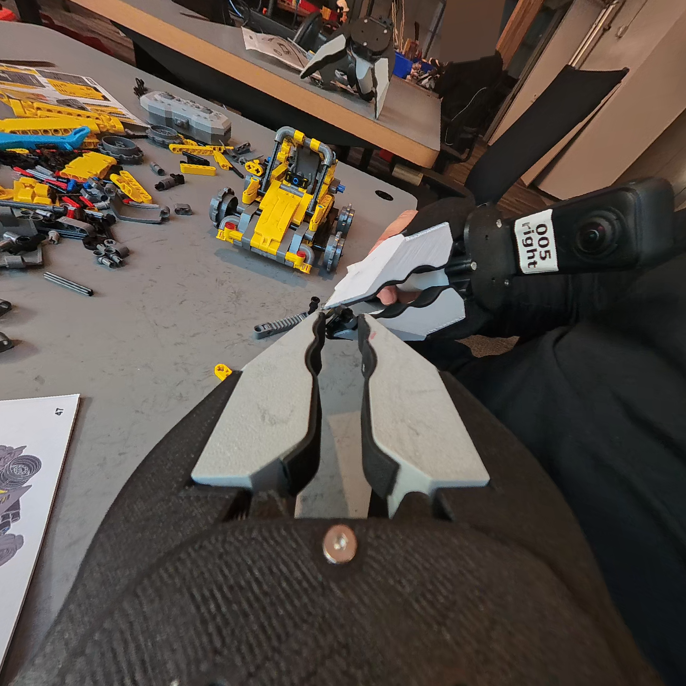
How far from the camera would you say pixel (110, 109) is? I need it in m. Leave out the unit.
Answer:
0.385
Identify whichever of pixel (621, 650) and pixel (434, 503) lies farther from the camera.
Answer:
pixel (434, 503)
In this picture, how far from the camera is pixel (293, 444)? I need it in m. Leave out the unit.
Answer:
0.071
